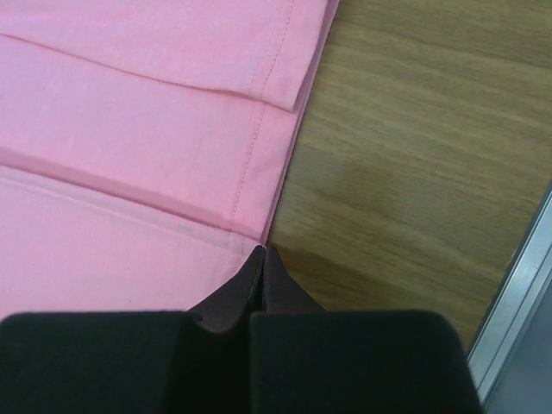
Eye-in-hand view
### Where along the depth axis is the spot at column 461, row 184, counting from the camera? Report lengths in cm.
It's about 15.0 centimeters away.

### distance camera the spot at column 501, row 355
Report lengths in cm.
Close to 16.2 centimeters.

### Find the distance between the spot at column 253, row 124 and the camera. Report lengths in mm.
169 millimeters.

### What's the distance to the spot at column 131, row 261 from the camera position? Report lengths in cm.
Its depth is about 18.4 centimeters.

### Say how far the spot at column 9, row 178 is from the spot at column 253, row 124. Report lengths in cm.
Just about 15.2 centimeters.

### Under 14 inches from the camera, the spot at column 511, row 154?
yes

